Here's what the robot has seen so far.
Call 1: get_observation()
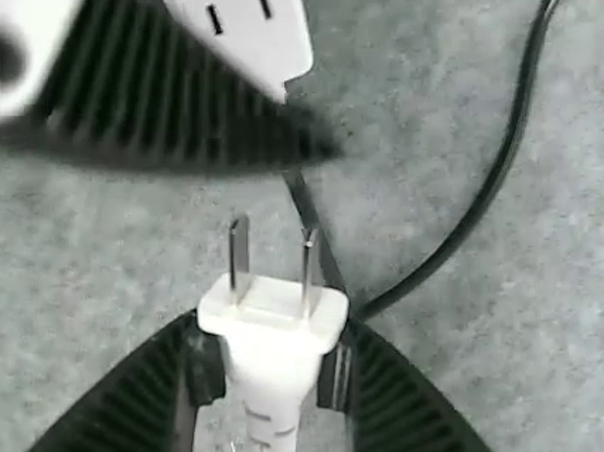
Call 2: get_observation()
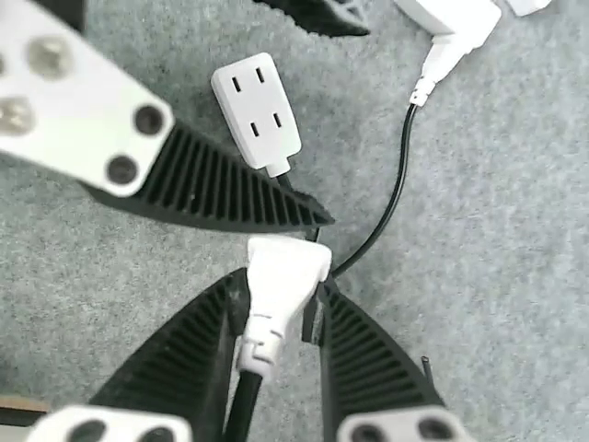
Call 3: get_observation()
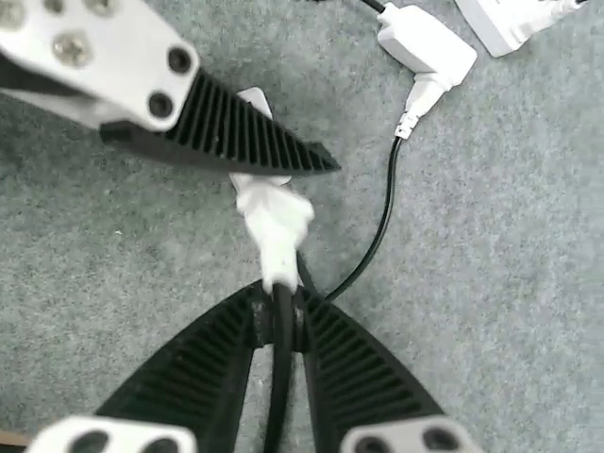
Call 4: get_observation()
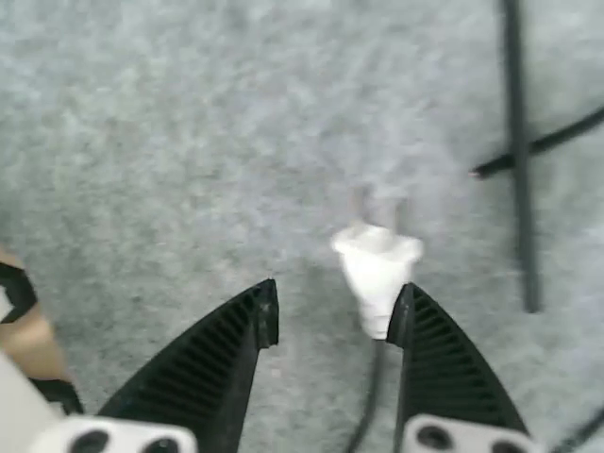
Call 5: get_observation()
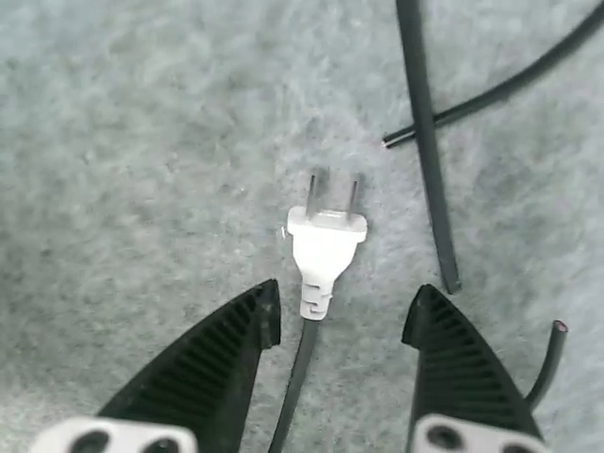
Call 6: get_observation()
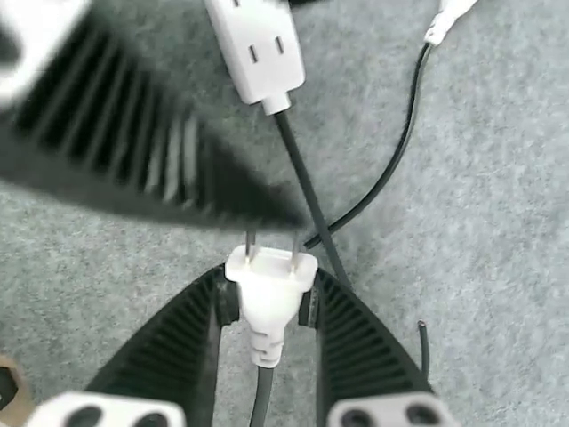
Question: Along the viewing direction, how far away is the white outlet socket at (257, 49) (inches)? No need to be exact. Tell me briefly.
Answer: It's 7 inches away.

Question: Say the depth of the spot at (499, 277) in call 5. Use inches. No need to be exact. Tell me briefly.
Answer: Its depth is about 6 inches.

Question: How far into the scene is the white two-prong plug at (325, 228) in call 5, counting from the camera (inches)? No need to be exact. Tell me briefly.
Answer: About 5 inches from the camera.

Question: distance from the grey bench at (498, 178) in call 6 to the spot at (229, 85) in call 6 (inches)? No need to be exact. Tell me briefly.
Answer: 7 inches

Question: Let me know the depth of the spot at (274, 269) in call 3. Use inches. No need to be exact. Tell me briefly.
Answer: The camera is 5 inches from the spot at (274, 269) in call 3.

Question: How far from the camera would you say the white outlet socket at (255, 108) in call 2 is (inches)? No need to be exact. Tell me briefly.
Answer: 8 inches, roughly.

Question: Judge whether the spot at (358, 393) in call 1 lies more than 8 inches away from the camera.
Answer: No

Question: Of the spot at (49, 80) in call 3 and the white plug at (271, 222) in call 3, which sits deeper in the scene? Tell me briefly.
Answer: The white plug at (271, 222) in call 3 is more distant.

